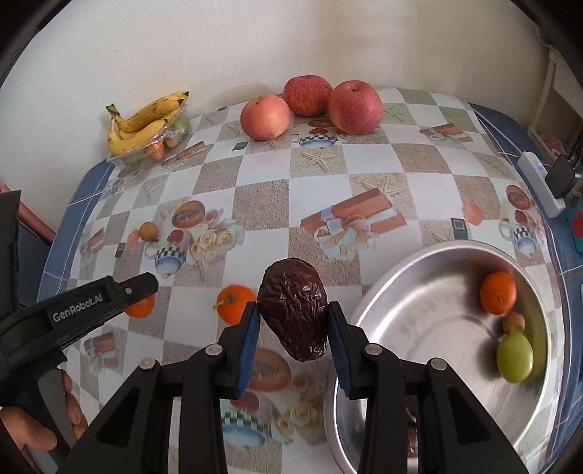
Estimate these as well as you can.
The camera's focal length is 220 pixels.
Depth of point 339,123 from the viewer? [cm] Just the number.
26.6
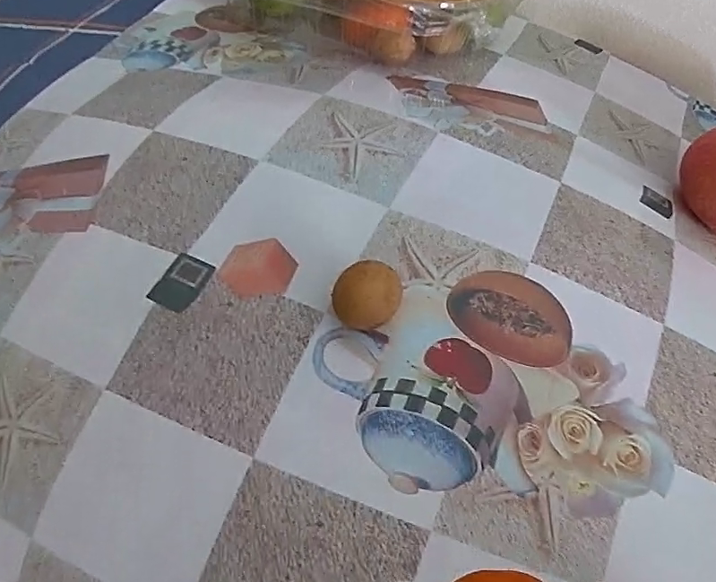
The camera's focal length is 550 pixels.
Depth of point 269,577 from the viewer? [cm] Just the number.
16.2
